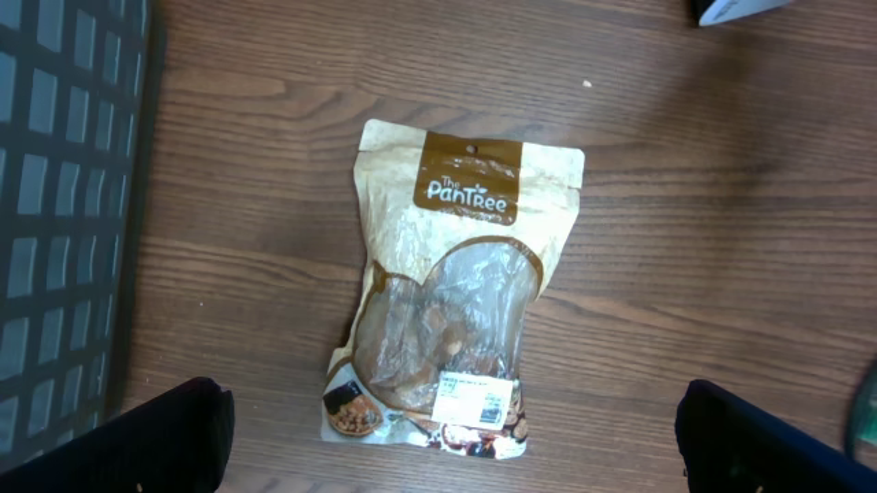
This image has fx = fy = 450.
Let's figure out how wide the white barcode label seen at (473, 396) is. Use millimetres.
35
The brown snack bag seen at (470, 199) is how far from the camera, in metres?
0.297
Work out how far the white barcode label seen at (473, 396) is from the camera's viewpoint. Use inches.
11.6
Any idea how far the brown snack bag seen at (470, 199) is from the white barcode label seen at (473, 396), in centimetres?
13.1
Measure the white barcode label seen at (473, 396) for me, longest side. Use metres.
0.049
